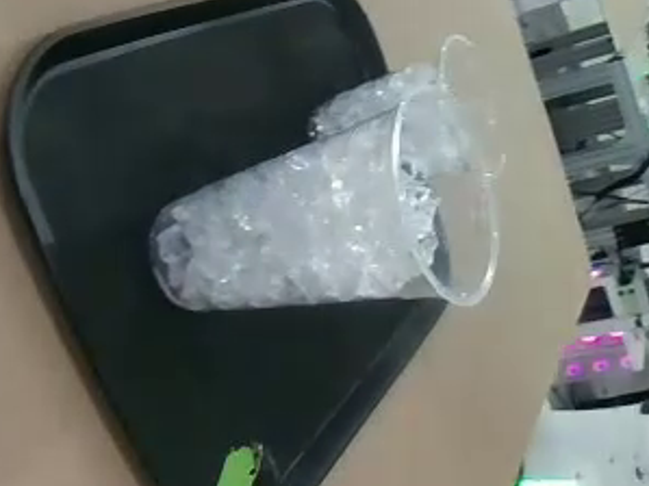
* **point (70, 139) camera depth:** 34.7 centimeters
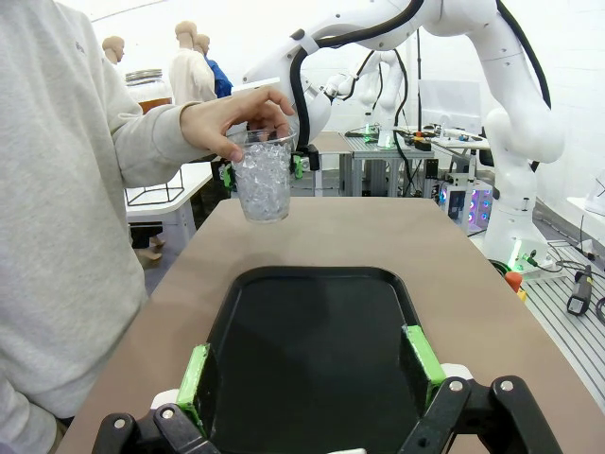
* **point (277, 249) camera depth:** 65.5 centimeters
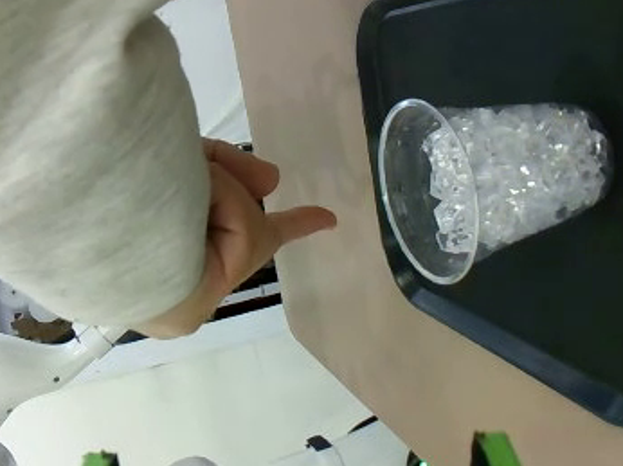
* **point (476, 47) camera depth:** 41.3 centimeters
